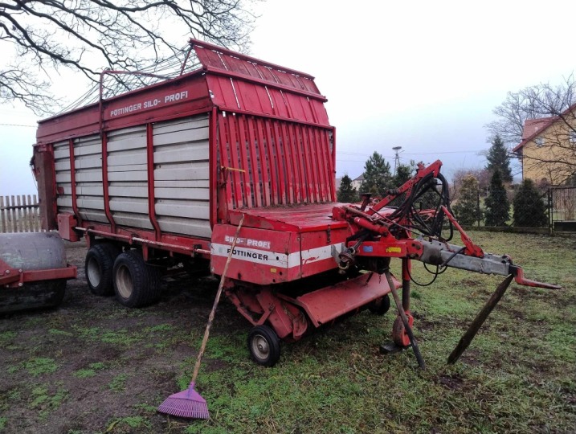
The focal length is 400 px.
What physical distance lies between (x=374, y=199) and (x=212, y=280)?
3.50 m

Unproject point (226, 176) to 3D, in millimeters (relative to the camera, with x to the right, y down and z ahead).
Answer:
(-633, -415, 4059)

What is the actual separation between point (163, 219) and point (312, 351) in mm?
2417

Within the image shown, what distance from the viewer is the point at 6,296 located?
16.5 feet

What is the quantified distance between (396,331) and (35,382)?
3.34 metres

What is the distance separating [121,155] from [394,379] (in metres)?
4.46

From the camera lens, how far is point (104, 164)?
19.1ft

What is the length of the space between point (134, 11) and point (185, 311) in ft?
37.3

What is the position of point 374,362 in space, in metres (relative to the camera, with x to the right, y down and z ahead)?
(0.82, 1.37, 3.73)

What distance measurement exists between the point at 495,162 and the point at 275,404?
4452 cm

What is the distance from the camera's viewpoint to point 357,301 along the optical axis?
4113mm

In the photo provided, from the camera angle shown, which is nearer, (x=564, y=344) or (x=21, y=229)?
(x=564, y=344)

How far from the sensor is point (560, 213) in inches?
527

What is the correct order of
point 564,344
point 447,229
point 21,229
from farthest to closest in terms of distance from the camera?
point 447,229 → point 21,229 → point 564,344

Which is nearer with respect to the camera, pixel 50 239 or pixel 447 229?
pixel 50 239

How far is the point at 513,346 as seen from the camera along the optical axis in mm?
4016

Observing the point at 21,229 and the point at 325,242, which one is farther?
the point at 21,229

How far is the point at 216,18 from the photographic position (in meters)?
12.4

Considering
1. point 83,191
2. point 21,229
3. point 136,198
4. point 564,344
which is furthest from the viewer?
point 21,229

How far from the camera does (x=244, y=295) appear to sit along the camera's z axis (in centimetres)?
409

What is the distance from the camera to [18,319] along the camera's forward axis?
202 inches

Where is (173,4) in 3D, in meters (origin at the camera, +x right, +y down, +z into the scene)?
(-3.65, -6.75, 12.59)

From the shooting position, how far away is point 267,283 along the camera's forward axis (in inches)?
139
